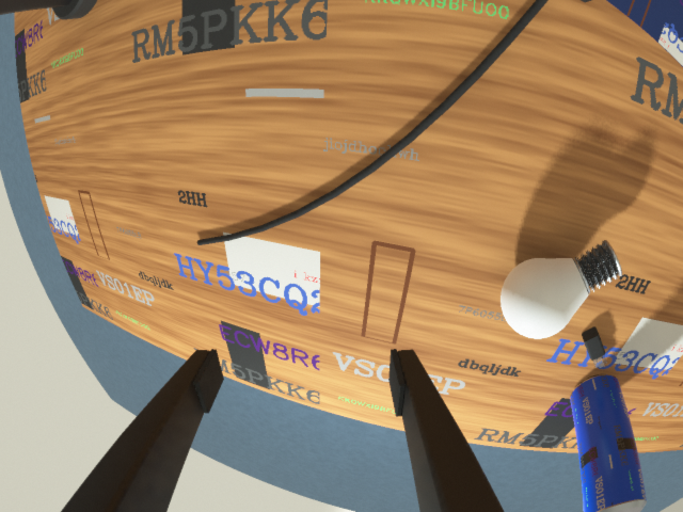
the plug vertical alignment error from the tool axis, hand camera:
Down 4.8 centimetres.
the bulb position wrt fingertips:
Right 13.7 centimetres, up 1.7 centimetres, forward 3.4 centimetres.
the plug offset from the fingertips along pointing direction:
5.7 centimetres.
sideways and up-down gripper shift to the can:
Right 22.2 centimetres, down 10.8 centimetres.
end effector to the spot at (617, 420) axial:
1.4 centimetres.
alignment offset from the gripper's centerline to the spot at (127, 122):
Left 17.7 centimetres, up 12.5 centimetres.
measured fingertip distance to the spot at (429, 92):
15.9 centimetres.
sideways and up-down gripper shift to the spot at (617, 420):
Right 24.1 centimetres, down 9.8 centimetres.
